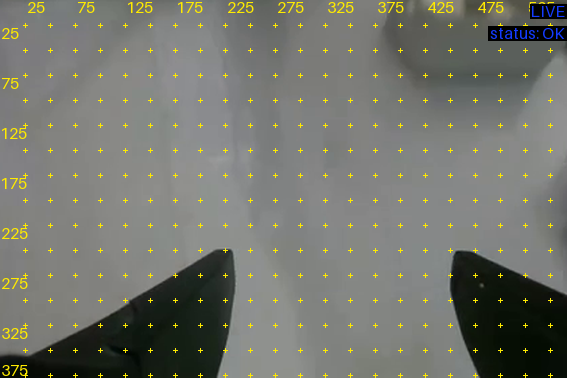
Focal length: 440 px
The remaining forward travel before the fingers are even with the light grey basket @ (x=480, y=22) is 0.37 m.
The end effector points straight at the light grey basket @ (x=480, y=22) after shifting 0.16 m to the right and 0.06 m up.
